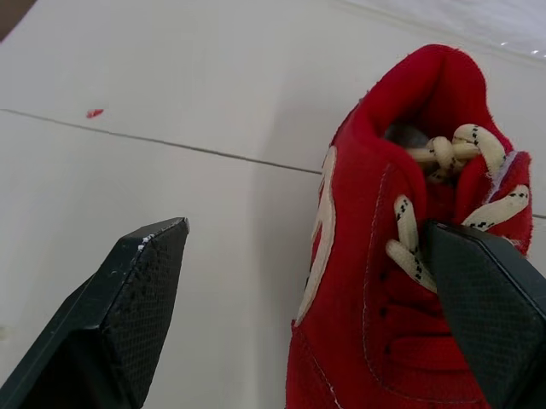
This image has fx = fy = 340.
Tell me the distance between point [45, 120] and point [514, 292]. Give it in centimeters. Approximately 17.2 cm.
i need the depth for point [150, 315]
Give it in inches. Approximately 2.8 in.
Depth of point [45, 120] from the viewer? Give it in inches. Approximately 5.6 in.
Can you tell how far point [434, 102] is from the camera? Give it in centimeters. Approximately 11.9 cm.
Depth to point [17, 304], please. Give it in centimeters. Approximately 10.9 cm.
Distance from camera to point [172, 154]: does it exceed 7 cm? Yes.
